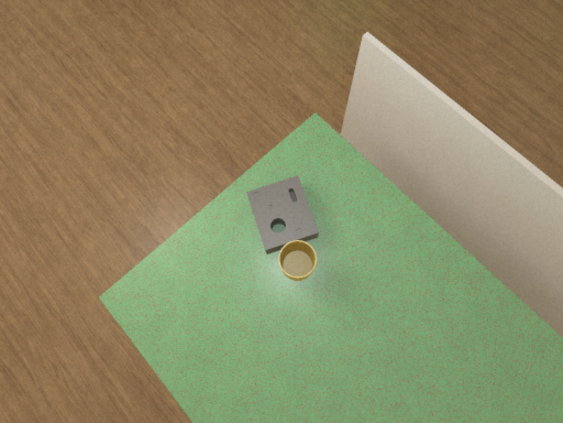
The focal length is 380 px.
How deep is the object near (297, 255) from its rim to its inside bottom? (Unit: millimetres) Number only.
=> 106
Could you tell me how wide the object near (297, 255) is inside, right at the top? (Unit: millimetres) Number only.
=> 93
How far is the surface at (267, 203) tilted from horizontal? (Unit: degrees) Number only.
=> 1
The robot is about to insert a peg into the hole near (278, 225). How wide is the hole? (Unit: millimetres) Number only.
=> 44
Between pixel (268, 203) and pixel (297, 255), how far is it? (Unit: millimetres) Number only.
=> 171
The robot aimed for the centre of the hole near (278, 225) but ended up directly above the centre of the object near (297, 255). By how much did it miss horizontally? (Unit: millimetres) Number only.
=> 116
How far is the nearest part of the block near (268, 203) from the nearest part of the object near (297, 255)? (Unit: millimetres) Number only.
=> 10
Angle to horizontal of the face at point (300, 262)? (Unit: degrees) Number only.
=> 0
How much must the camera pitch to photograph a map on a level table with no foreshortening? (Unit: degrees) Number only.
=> 17
